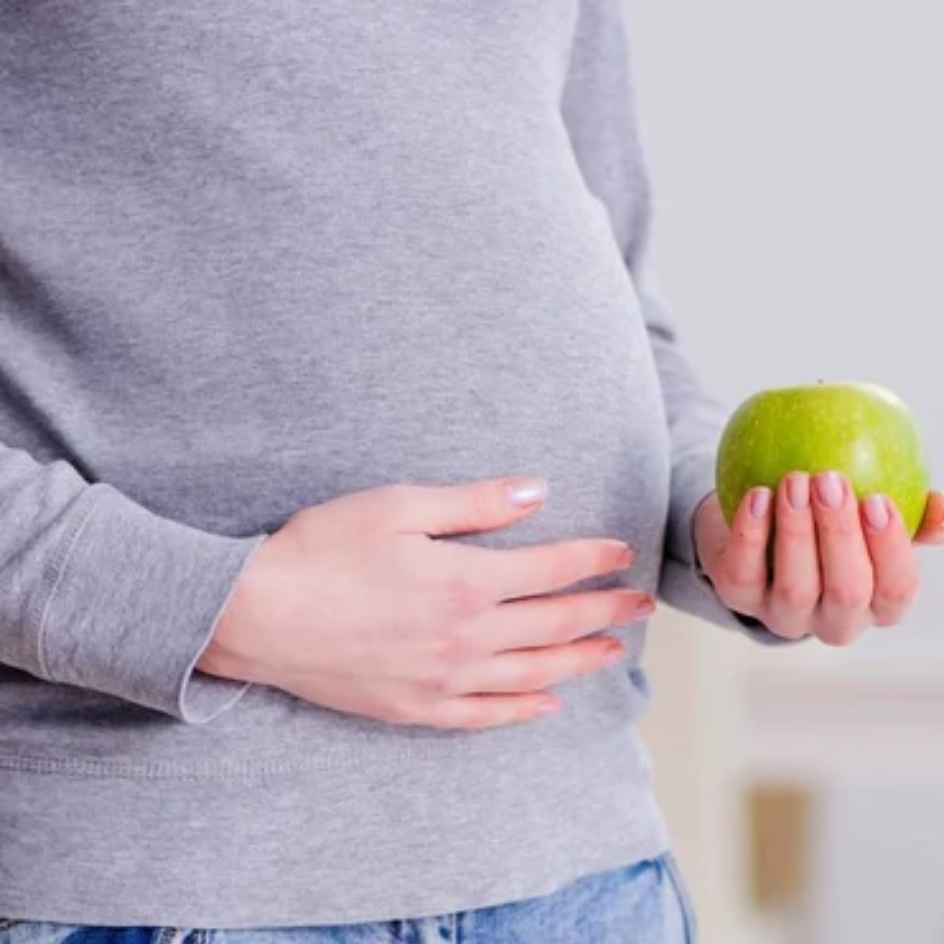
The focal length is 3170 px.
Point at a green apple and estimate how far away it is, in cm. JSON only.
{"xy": [825, 446], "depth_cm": 123.3}
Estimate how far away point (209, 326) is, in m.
1.125
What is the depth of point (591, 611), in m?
1.147
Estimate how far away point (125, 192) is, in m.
1.133
